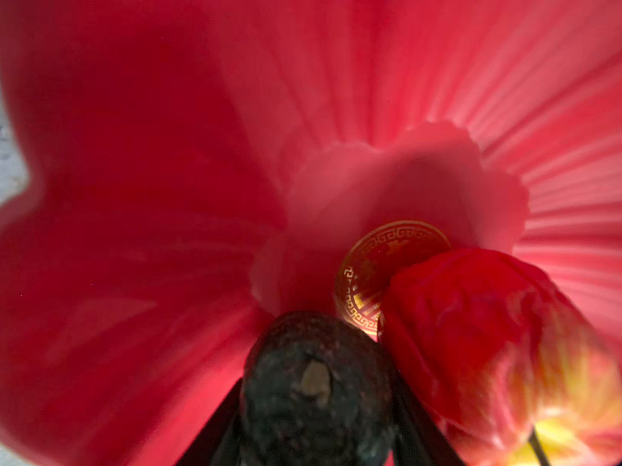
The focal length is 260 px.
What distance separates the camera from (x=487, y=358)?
2.83 inches

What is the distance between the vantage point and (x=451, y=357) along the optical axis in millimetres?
76

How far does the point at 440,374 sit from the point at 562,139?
0.079 meters

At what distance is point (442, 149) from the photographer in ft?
0.292

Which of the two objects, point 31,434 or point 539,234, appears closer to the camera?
point 31,434

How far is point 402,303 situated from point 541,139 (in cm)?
6.8

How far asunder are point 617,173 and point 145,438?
17.2cm

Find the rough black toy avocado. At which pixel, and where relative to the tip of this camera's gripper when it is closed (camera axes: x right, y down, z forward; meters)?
(316, 387), offset (-0.001, -0.015, -0.028)

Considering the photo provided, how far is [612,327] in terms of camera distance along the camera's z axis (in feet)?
0.353

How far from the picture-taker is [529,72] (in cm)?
6.8

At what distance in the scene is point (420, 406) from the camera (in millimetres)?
68

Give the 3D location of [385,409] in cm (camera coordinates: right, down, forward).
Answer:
(2.1, 4.5, 7.0)

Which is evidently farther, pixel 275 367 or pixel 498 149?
pixel 498 149

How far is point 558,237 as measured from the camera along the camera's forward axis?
0.105 meters

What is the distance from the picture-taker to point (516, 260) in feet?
0.293

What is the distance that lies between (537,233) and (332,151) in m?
0.095

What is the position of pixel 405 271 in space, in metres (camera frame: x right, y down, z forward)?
(0.036, 0.014, 0.099)

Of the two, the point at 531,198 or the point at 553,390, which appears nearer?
the point at 553,390
